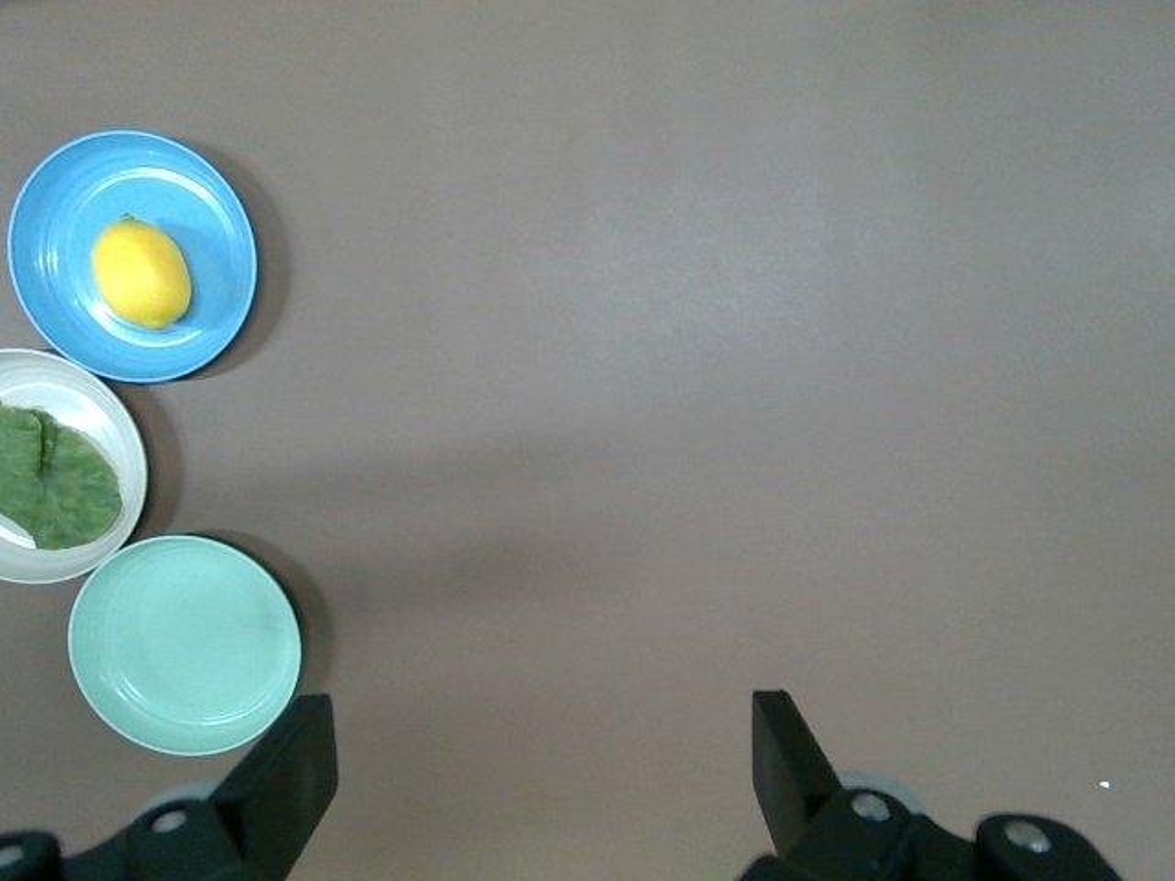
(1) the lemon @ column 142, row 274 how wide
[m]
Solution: 0.063 m
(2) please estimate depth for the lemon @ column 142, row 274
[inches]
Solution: 21.0 in
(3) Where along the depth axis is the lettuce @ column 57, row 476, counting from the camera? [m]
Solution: 0.600 m
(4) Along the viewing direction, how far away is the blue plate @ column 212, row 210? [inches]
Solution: 22.7 in
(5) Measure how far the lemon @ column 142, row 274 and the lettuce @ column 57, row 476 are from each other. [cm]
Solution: 20.5 cm
